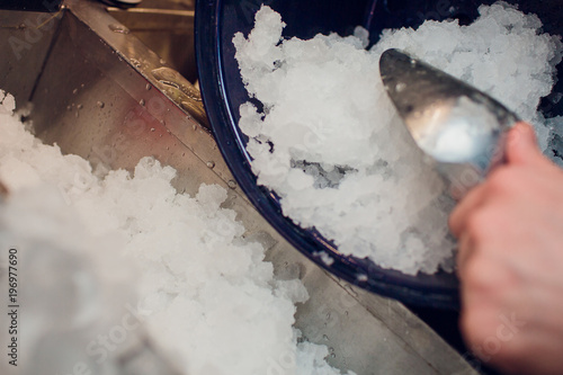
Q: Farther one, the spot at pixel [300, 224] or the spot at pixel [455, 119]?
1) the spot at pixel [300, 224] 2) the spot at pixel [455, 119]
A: 1
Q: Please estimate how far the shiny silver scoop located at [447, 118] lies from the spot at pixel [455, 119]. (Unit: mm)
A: 6 mm
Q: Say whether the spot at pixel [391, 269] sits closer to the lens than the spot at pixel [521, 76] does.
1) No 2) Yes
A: 2
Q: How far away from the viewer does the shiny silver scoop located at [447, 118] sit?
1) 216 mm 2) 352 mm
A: 2
